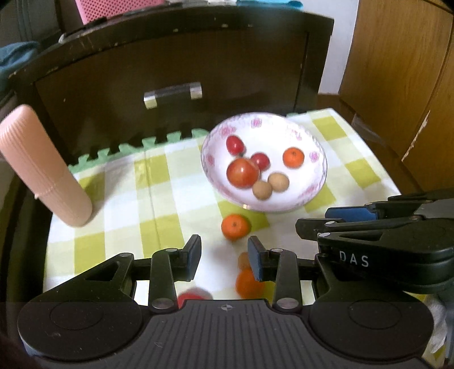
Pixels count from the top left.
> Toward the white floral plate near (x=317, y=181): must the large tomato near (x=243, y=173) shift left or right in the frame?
right
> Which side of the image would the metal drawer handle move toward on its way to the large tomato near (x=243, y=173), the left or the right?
right
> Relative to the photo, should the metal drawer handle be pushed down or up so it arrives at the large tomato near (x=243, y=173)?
down
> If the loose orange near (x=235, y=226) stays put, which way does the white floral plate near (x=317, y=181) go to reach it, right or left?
left
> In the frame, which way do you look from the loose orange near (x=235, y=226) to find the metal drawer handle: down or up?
up
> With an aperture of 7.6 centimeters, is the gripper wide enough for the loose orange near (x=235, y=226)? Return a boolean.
true
